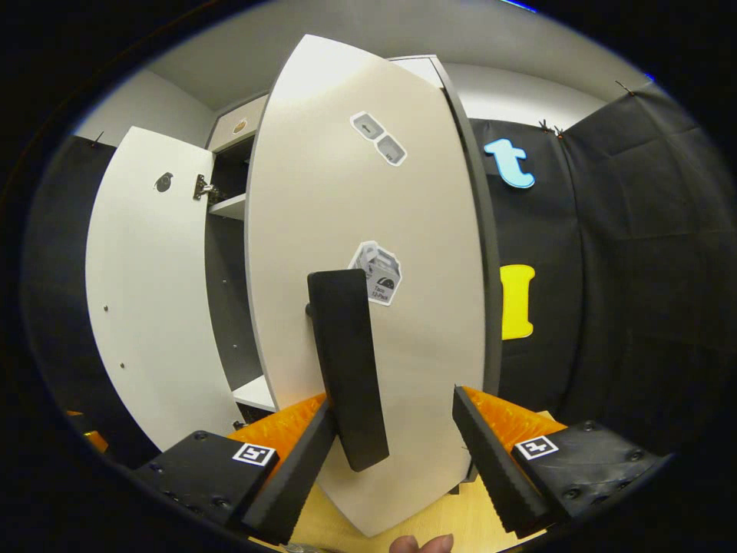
How far away does the surface at (192, 356) sit from the point where this was shot?
=> roughly 13.2 inches
How far away does the surface at (480, 437) sit from the point where this was shot?
=> roughly 3.1 inches
How far away does the surface at (308, 412) sit from the point where this was shot?
=> roughly 4.5 inches
How far away does the surface at (572, 247) sit from the point where this was shot?
=> roughly 29.2 inches
How far away does the surface at (509, 248) sit from the point where this was shot?
=> roughly 31.5 inches
